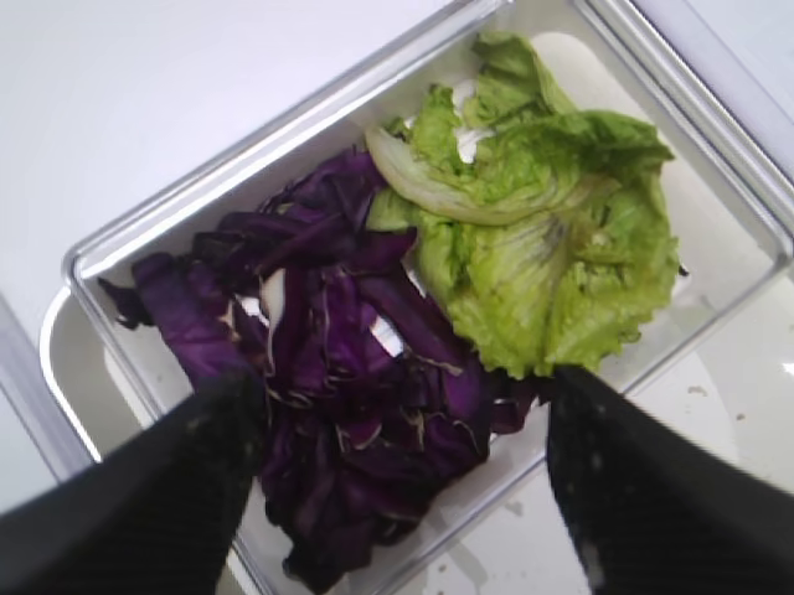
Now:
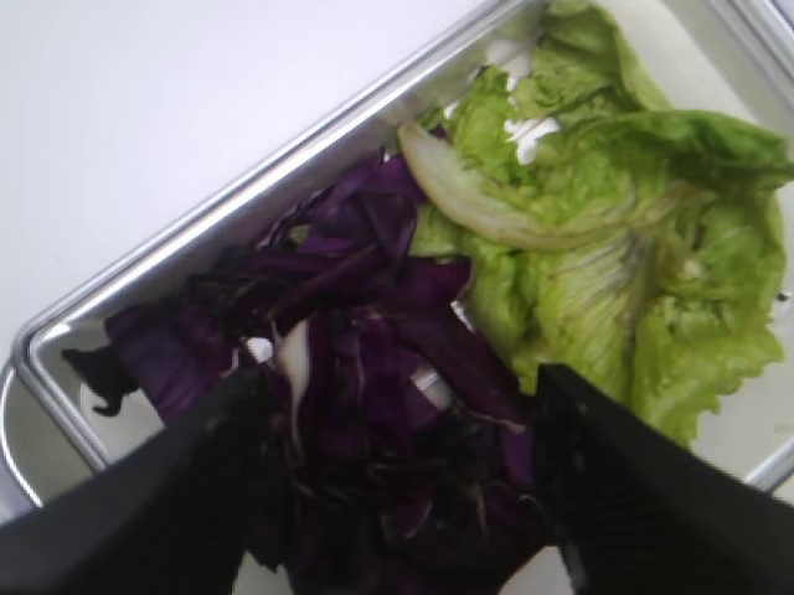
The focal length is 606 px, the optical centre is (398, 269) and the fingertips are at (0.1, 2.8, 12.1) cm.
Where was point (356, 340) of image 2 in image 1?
[324, 291]
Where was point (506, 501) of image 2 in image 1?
[443, 427]
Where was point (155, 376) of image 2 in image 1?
[167, 313]
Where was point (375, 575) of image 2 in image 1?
[330, 481]
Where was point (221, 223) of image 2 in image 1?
[223, 192]
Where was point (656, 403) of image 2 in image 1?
[561, 339]
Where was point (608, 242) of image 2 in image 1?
[533, 223]
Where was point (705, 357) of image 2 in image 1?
[603, 304]
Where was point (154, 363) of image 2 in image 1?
[166, 304]
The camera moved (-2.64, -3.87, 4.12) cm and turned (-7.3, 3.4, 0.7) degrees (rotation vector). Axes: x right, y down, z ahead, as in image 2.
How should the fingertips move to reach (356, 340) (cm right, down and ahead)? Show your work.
Match in image 1: (324, 291)
Lens distortion: small
Corrected for the turn = (324, 291) rotated by (7.3, -3.4, -0.7) degrees = (287, 215)
Shift in y = 215 - 340 = -125 px
Pixels from centre = 215 - 269 = -54 px
Depth = (focal length * move down - pixels from centre * move ahead) / shift = (606 * (-3.87) - (-54) * 4.12) / (-125) = (-2345.22 - (-222.48)) / (-125) = -2122.74 / (-125) = 17.0 cm
Right of the camera = (x - centre x) * depth / focal length = (356 - 398) * 17.0 / 606 = -1.2 cm
Down from the camera = (y - centre y) * depth / focal length = (340 - 269) * 17.0 / 606 = 2.0 cm
From the fingertips = (right, down, depth) - fingertips = (-1.2, 2.0, 17.0) - (0.1, 2.8, 12.1) = (-1.3, -0.8, 4.9) cm
Between the fingers? no
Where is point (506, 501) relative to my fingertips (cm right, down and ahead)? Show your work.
Match in image 1: (443, 427)
Lens distortion: small
Corrected for the turn = (443, 427) rotated by (7.3, -3.4, -0.7) degrees = (408, 346)
Shift in y = 346 - 501 = -155 px
Pixels from centre = 346 - 269 = 77 px
Depth = (focal length * move down - pixels from centre * move ahead) / shift = (606 * (-3.87) - 77 * 4.12) / (-155) = (-2345.22 - 317.24) / (-155) = -2662.46 / (-155) = 17.2 cm
Right of the camera = (x - centre x) * depth / focal length = (506 - 398) * 17.2 / 606 = 3.1 cm
Down from the camera = (y - centre y) * depth / focal length = (501 - 269) * 17.2 / 606 = 6.6 cm
From the fingertips = (right, down, depth) - fingertips = (3.1, 6.6, 17.2) - (0.1, 2.8, 12.1) = (3.0, 3.8, 5.1) cm
Between the fingers? no
